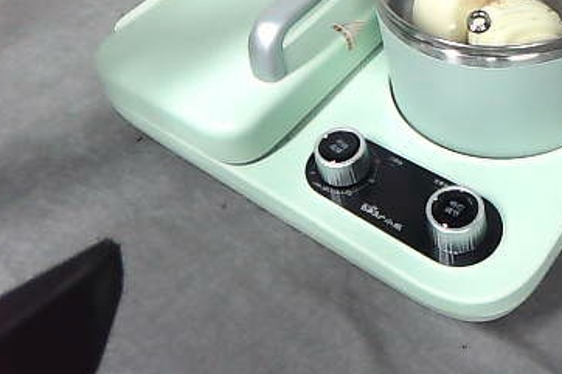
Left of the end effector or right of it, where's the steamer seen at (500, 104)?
Right
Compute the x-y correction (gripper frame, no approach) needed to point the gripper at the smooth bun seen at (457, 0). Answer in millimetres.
54 millimetres to the right / 33 millimetres down
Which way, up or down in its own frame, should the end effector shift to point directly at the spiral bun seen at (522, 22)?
Down
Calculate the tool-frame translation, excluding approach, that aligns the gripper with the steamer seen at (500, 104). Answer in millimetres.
73 millimetres to the right / 78 millimetres down
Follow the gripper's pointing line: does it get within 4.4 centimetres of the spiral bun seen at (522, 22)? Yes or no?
No
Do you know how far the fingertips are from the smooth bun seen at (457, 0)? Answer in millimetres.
334 millimetres
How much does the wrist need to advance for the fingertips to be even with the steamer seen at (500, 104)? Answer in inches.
10.4 inches
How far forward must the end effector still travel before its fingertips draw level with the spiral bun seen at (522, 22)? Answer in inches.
11.4 inches
